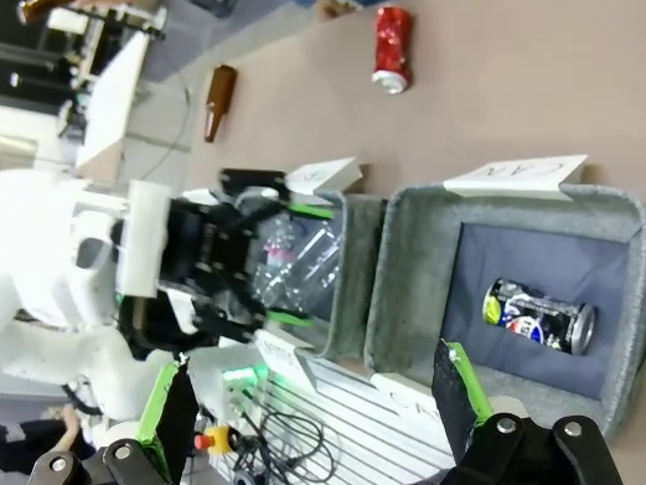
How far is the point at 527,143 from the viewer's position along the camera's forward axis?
46.7cm

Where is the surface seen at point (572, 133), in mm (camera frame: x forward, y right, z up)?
(418, 263, 116)

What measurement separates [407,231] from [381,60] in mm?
269

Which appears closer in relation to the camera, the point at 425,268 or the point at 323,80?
the point at 425,268

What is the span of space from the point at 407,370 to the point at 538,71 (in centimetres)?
38.5

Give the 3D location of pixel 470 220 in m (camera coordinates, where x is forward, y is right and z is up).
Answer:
(0.505, 0.171, 0.027)

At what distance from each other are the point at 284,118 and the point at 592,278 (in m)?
0.676

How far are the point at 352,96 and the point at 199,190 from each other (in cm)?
51.2

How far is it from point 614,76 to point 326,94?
52.2cm

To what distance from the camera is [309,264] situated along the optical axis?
74.6 centimetres

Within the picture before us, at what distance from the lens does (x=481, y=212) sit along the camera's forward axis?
49.2 cm

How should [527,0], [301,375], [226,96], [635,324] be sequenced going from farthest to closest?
[226,96], [301,375], [527,0], [635,324]

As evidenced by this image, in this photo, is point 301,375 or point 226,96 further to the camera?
point 226,96

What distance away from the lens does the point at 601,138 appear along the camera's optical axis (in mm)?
388

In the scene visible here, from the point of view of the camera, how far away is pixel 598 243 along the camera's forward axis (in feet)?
1.254

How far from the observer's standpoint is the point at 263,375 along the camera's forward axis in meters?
0.987

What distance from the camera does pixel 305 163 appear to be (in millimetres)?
820

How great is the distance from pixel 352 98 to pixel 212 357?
677mm

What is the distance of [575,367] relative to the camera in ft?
1.266

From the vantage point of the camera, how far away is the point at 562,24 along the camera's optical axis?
421mm

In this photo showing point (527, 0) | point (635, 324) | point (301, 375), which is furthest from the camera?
point (301, 375)

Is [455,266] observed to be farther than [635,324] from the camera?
Yes

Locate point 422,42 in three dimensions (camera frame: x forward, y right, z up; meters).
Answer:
(0.612, 0.149, 0.293)
